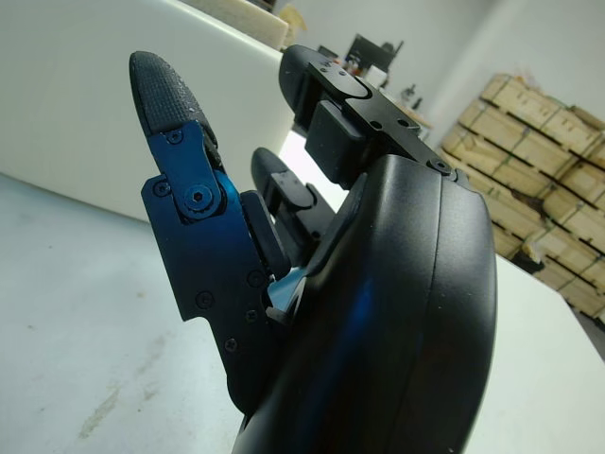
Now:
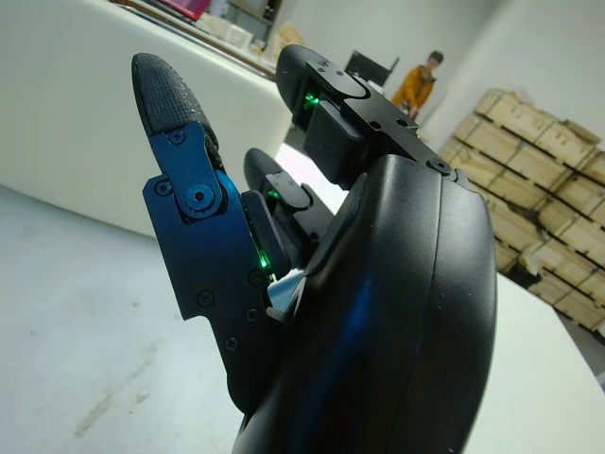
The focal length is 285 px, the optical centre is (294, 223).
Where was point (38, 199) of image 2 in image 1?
[34, 184]
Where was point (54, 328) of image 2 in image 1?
[55, 321]
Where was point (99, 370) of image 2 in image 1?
[104, 365]
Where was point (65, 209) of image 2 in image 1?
[64, 195]
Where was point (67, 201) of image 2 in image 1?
[65, 187]
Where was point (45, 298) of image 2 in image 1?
[45, 289]
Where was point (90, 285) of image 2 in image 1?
[92, 275]
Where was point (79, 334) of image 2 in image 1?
[82, 327]
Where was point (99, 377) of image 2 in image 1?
[105, 373]
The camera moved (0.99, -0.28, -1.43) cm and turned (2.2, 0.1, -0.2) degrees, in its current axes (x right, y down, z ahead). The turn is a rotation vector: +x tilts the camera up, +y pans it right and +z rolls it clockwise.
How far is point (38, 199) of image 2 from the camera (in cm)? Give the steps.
Same point in image 1: (34, 184)
Lens distortion: small
Corrected for the turn = (34, 184) rotated by (-2.2, -0.1, 0.2) degrees = (34, 194)
Shift in y = 194 - 199 = -5 px, too small to triangulate
Depth: about 24.6 cm
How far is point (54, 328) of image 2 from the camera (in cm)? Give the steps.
Same point in image 1: (55, 321)
Lens distortion: small
Corrected for the turn = (55, 321) rotated by (-2.2, -0.1, 0.2) degrees = (50, 333)
Shift in y = 333 - 328 = 5 px, too small to triangulate
Depth: about 18.1 cm
